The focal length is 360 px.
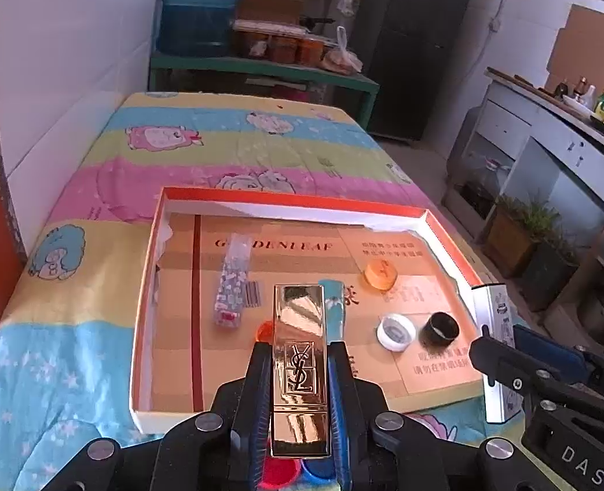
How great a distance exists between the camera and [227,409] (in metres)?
0.077

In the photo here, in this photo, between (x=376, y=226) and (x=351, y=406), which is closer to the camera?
(x=351, y=406)

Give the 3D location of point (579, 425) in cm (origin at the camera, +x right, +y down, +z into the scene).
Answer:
(10.1, 6.4, 8.7)

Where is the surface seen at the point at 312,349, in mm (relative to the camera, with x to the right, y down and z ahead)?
(3, 32, 107)

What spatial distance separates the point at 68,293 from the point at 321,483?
23.0cm

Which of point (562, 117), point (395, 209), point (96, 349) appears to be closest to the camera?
point (96, 349)

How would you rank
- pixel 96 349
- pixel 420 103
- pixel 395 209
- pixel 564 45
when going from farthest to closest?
1. pixel 420 103
2. pixel 564 45
3. pixel 395 209
4. pixel 96 349

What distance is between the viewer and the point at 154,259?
10.72 inches

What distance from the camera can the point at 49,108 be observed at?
28.4 cm

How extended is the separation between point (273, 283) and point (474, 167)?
5.362 ft

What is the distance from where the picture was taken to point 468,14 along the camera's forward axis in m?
1.975

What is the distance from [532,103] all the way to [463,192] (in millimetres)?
613

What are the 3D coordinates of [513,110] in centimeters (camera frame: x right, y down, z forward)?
(90.6, -59.0, 126.7)

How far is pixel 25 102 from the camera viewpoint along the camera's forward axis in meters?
0.227

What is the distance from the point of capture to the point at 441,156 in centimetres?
240.5

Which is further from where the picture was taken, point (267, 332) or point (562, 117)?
point (562, 117)

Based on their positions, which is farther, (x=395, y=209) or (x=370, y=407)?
(x=395, y=209)

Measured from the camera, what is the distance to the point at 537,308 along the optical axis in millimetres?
1186

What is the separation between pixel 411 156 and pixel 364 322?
2189mm

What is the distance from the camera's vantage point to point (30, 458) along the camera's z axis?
13.6 cm

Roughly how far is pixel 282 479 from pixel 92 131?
514mm

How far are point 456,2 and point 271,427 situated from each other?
257.7 cm

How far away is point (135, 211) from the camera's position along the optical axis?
0.337m
